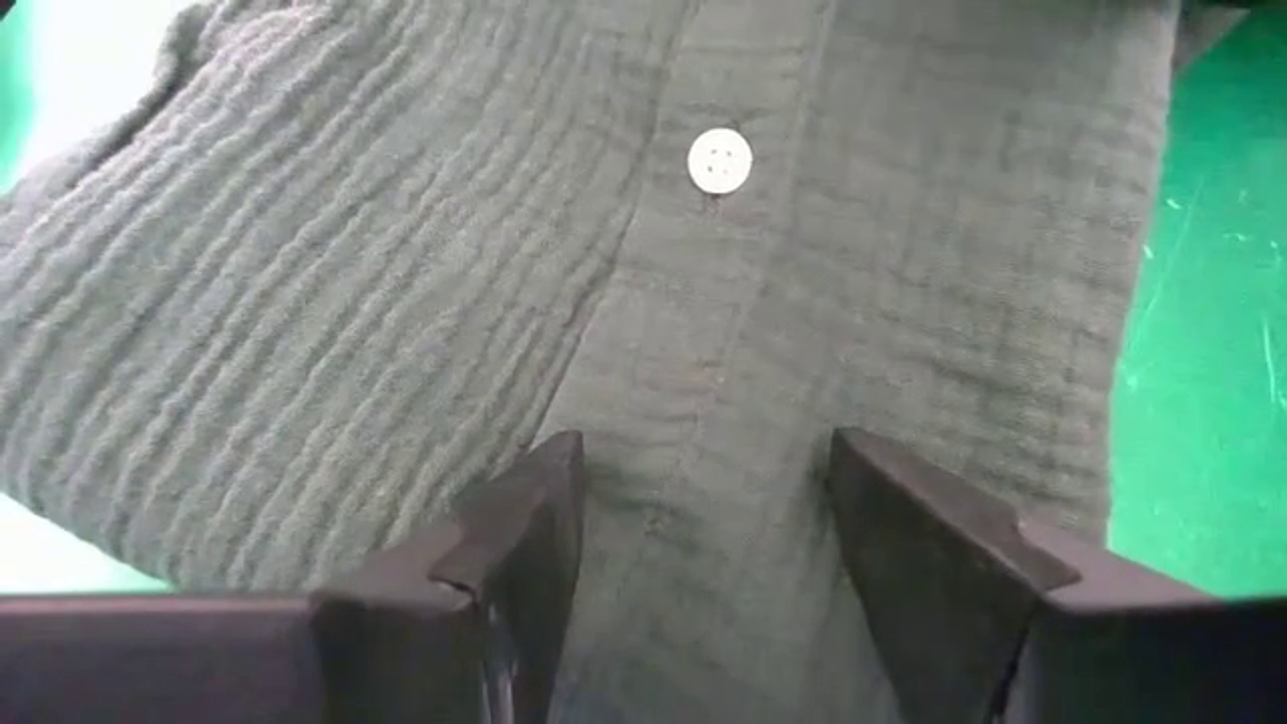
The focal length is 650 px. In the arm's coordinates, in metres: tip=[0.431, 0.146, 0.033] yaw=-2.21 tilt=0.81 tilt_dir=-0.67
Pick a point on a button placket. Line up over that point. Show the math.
Button placket: pixel (704, 463)
Where the gripper would land: (707, 474)
Gap right in the picture: about -0.001 m
Gap up in the picture: about 0.000 m
Picture right, in the arm's axes = (cos(yaw), sin(yaw)) = (cos(-2.21), sin(-2.21)) = (-0.597, -0.803)
Picture up, in the arm's axes = (-sin(yaw), cos(yaw)) = (0.803, -0.597)
Move = gap right * picture right + gap up * picture up = -0.001 * (-0.597, -0.803) + 0.000 * (0.803, -0.597) = (0.001, 0.001) m
Target = tip + move = (0.431, 0.146) + (0.001, 0.001) = (0.432, 0.147) m
Distance to move = sqrt(0.001^2 + 0.001^2) = 0.001 m
Lined up before moving (within 0.02 m)? 0.001 < 0.02, so yes
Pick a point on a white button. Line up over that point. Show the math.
White button: pixel (718, 157)
Where the gripper would land: (707, 474)
Gap right in the picture: about 0.001 m
Gap up in the picture: about 0.053 m
Picture right, in the arm's axes = (cos(yaw), sin(yaw)) = (cos(-2.21), sin(-2.21)) = (-0.597, -0.803)
Picture up, in the arm's axes = (-sin(yaw), cos(yaw)) = (0.803, -0.597)
Move = gap right * picture right + gap up * picture up = 0.001 * (-0.597, -0.803) + 0.053 * (0.803, -0.597) = (0.042, -0.032) m
Target = tip + move = (0.431, 0.146) + (0.042, -0.032) = (0.473, 0.114) m
Distance to move = sqrt(0.042^2 + (-0.032)^2) = 0.053 m
Lined up before moving (within 0.02 m)? 0.053 >= 0.02, so no
